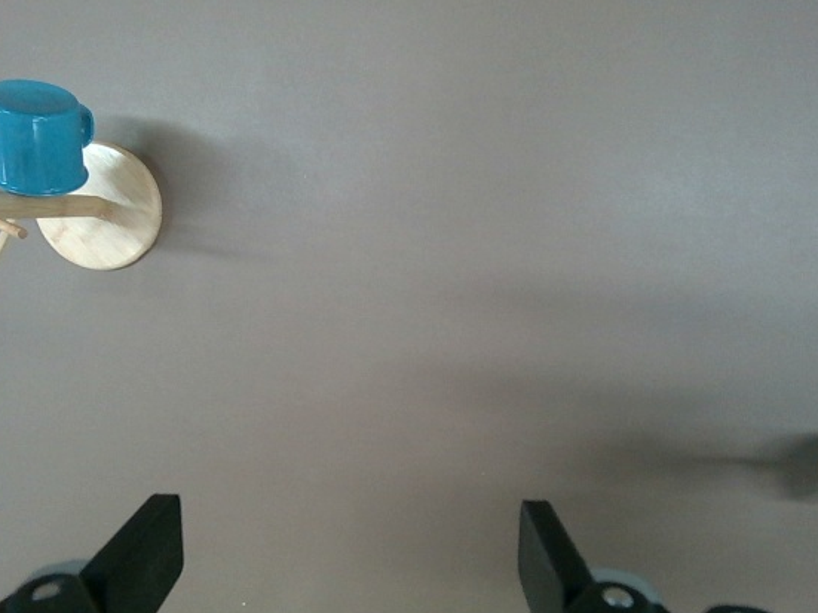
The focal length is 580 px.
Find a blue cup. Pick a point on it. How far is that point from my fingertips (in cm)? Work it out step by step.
Where the fingertips would meet: pixel (351, 532), depth: about 16.4 cm
Blue cup: pixel (37, 129), depth: about 43.6 cm
Ahead = object depth - fingertip depth = 43.6 - 16.4 = 27.2 cm
Right of the fingertips: about -25.7 cm
Down from the fingertips: about -20.4 cm
Straight-line distance = sqrt(ahead^2 + right^2 + down^2) = sqrt(27.2^2 + (-25.7)^2 + (-20.4)^2) = 42.6 cm
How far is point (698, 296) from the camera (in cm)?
60.7
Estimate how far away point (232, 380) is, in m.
0.633
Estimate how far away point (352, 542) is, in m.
0.666
